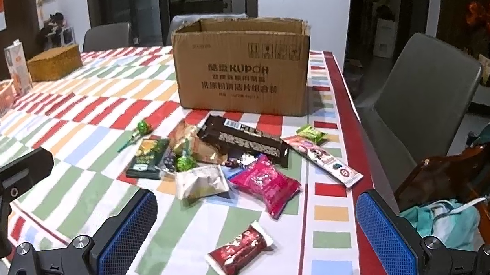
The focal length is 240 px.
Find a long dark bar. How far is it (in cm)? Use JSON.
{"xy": [243, 141], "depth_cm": 32.6}
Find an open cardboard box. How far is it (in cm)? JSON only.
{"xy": [241, 67], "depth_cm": 39.2}
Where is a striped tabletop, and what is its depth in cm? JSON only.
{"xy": [104, 173], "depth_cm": 29.8}
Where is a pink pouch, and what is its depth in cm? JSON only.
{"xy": [265, 185], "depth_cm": 25.9}
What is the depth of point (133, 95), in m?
0.517
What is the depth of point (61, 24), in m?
1.667
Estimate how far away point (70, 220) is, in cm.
21.9
